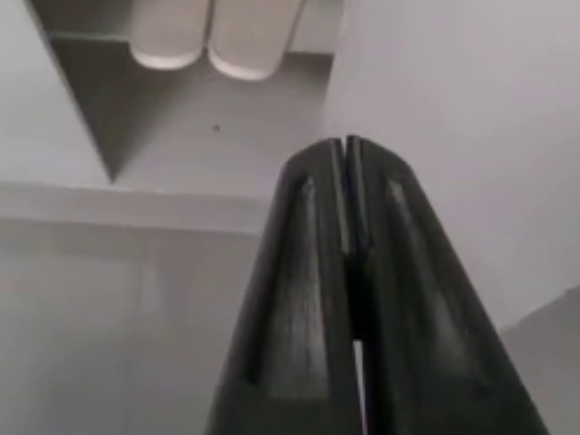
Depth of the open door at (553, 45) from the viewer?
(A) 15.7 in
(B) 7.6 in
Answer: A
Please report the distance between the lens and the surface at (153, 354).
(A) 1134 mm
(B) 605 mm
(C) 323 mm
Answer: A
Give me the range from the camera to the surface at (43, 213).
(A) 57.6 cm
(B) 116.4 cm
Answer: B
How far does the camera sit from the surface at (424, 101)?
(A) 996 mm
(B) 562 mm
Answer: B
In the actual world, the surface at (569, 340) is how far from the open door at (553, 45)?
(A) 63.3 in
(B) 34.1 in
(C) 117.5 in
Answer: B
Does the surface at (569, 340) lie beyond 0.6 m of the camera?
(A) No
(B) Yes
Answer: B
